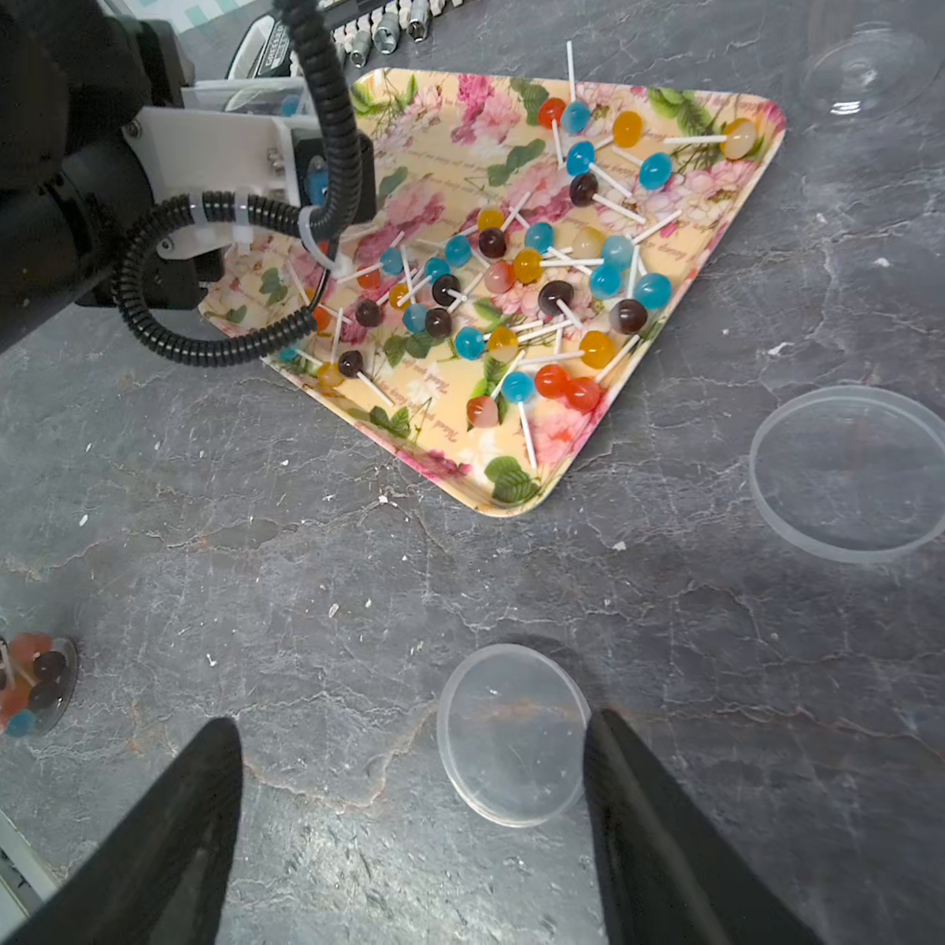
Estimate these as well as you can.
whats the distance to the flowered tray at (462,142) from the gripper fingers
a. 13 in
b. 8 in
a
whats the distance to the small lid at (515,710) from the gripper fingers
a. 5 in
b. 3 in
a
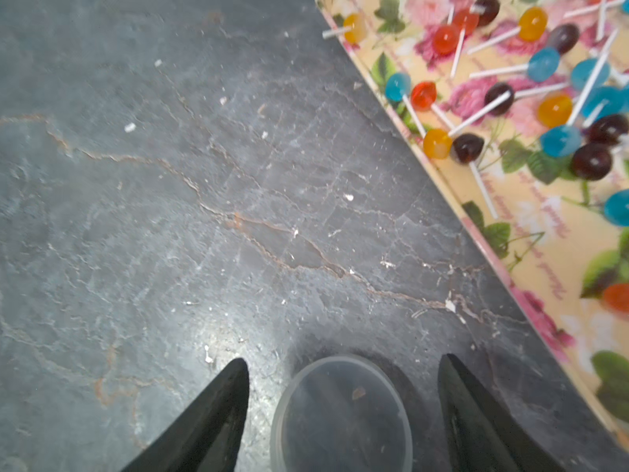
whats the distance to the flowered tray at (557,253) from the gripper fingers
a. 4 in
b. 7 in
a
